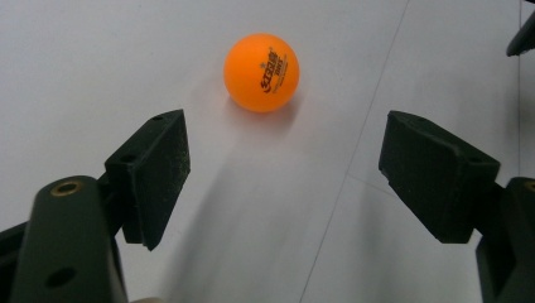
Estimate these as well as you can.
Width-wise, the orange ball comes in at 0.037 m.
